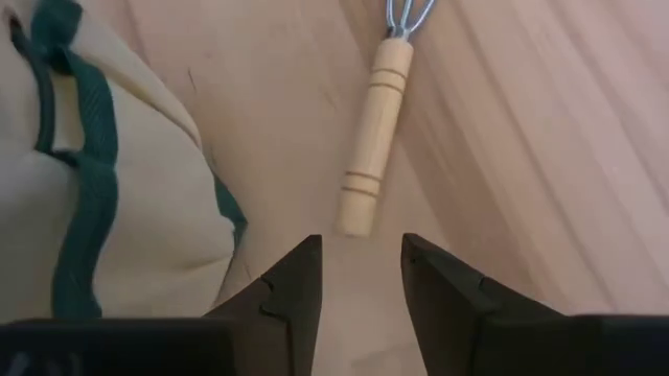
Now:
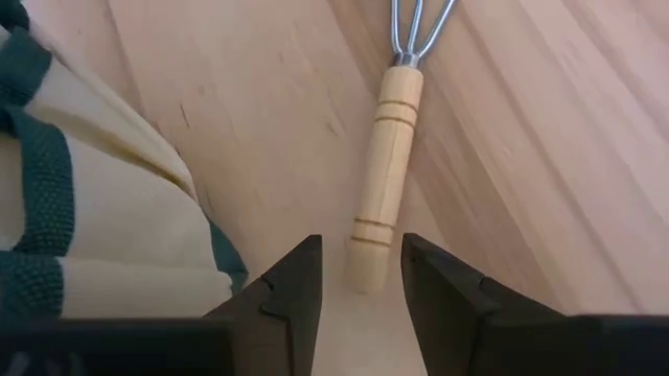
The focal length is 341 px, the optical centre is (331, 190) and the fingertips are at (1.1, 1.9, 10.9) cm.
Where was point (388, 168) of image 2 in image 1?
[378, 128]
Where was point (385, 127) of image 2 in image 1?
[378, 92]
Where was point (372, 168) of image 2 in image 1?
[364, 128]
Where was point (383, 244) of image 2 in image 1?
[370, 194]
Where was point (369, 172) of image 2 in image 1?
[361, 132]
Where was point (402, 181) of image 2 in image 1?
[390, 140]
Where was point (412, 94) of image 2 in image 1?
[403, 65]
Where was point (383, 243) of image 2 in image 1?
[371, 193]
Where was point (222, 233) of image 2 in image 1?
[224, 185]
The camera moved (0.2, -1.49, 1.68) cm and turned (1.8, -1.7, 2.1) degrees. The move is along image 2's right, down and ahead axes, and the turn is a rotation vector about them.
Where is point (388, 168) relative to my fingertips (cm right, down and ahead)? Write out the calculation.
Same point in image 1: (378, 128)
Lens distortion: small
With the camera's turn undone = (378, 128) rotated by (-1.8, 1.7, -2.1) degrees = (386, 137)
Parallax in y = 137 - 168 = -31 px
Pixels from centre = 137 - 190 = -53 px
Depth = (focal length · move down - pixels from centre · move ahead) / parallax = (341 · (-1.49) - (-53) · 1.68) / (-31) = (-508.09 - (-89.04)) / (-31) = -419.05 / (-31) = 13.5 cm
Right of the camera = (x - centre x) · depth / focal length = (388 - 331) · 13.5 / 341 = 2.3 cm
Down from the camera = (y - centre y) · depth / focal length = (168 - 190) · 13.5 / 341 = -0.9 cm
Offset = (right, down, depth) - fingertips = (2.3, -0.9, 13.5) - (1.1, 1.9, 10.9) = (1.2, -2.8, 2.6) cm
Would closing now pinch that exact spot? no
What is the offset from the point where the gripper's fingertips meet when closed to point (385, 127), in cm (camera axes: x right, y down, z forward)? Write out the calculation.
Same point in image 1: (378, 92)
Lens distortion: small
With the camera's turn undone = (378, 92) rotated by (-1.8, 1.7, -2.1) degrees = (384, 101)
Parallax in y = 101 - 127 = -26 px
Pixels from centre = 101 - 190 = -89 px
Depth = (focal length · move down - pixels from centre · move ahead) / parallax = (341 · (-1.49) - (-89) · 1.68) / (-26) = (-508.09 - (-149.52)) / (-26) = -358.57 / (-26) = 13.8 cm
Right of the camera = (x - centre x) · depth / focal length = (385 - 331) · 13.8 / 341 = 2.2 cm
Down from the camera = (y - centre y) · depth / focal length = (127 - 190) · 13.8 / 341 = -2.5 cm
Offset = (right, down, depth) - fingertips = (2.2, -2.5, 13.8) - (1.1, 1.9, 10.9) = (1.1, -4.4, 2.9) cm
Would closing now pinch that exact spot? no
